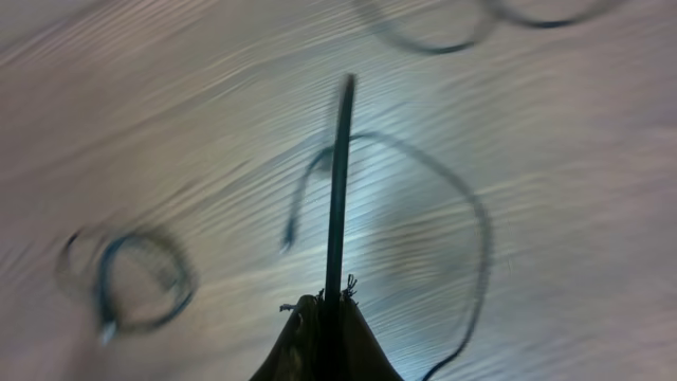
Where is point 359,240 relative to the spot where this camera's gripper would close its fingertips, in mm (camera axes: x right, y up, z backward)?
(26, -21, -279)

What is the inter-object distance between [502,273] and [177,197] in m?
0.372

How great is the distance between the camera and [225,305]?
1.290 feet

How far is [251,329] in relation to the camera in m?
0.388

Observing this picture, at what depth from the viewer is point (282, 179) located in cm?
38.8

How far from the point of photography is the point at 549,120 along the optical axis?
35.0 cm

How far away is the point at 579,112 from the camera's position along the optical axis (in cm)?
34.6

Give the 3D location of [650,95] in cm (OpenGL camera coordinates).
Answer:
(31.2, 9.3, -33.7)

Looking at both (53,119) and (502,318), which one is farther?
(53,119)

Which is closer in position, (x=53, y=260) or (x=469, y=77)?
(x=469, y=77)

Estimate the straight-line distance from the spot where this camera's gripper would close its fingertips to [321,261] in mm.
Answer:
288

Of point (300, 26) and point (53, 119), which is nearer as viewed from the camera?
point (300, 26)

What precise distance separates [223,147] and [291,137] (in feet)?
0.268

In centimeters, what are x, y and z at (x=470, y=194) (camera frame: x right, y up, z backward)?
(14.1, -0.5, -35.9)

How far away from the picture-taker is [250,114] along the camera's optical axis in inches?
15.55

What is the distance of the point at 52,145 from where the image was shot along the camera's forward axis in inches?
16.99

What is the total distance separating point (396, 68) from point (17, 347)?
0.576 meters

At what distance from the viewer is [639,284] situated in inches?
13.17

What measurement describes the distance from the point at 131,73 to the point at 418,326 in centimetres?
44.8

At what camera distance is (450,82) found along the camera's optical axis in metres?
0.365

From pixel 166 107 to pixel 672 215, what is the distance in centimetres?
55.1

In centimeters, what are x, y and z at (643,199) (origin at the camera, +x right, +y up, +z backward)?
(30.5, -1.0, -33.6)

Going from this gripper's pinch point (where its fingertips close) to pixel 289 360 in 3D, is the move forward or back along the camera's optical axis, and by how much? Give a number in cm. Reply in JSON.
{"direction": "back", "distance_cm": 3.5}

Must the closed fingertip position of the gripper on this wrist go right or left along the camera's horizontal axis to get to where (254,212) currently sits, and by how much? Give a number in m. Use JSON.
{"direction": "left", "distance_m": 0.092}

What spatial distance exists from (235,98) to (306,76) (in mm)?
87
